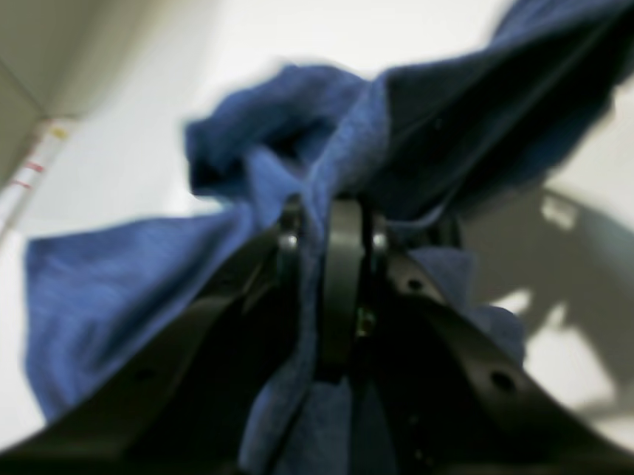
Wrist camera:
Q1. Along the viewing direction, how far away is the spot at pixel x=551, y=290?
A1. 23.0 cm.

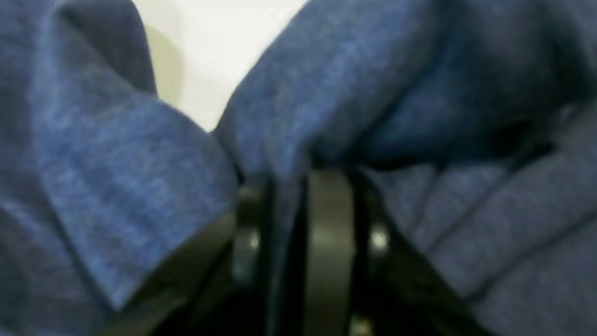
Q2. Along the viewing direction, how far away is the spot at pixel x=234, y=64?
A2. 19.1 cm.

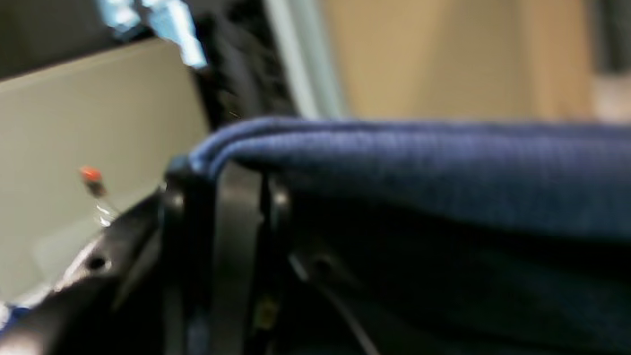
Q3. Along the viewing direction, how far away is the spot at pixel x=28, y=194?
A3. 60.7 cm.

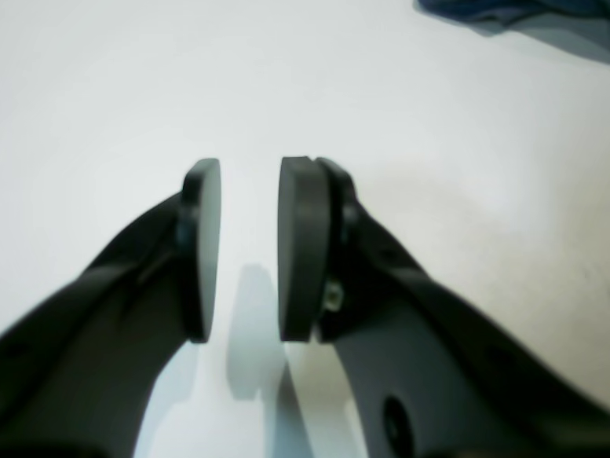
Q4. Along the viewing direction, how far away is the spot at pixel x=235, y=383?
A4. 14.9 cm.

